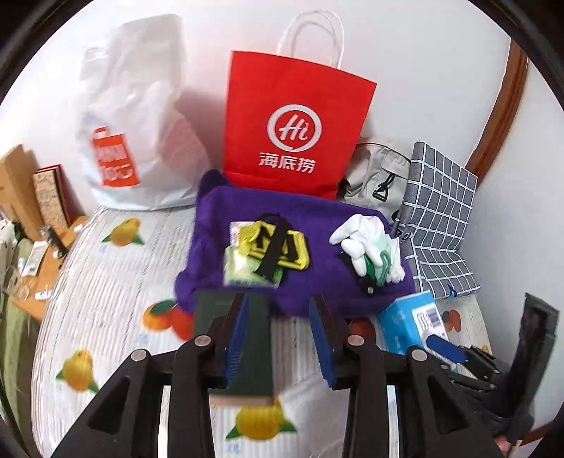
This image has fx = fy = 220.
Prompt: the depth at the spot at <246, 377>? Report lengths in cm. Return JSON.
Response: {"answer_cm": 16.7}

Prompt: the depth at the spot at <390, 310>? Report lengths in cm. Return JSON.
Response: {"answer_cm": 26.9}

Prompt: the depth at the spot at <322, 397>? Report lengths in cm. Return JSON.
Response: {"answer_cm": 21.4}

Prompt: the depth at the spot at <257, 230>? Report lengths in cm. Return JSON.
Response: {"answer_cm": 29.7}

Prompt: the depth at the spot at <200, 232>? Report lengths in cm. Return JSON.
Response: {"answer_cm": 28.5}

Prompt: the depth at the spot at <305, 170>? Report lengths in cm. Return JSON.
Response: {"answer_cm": 37.1}

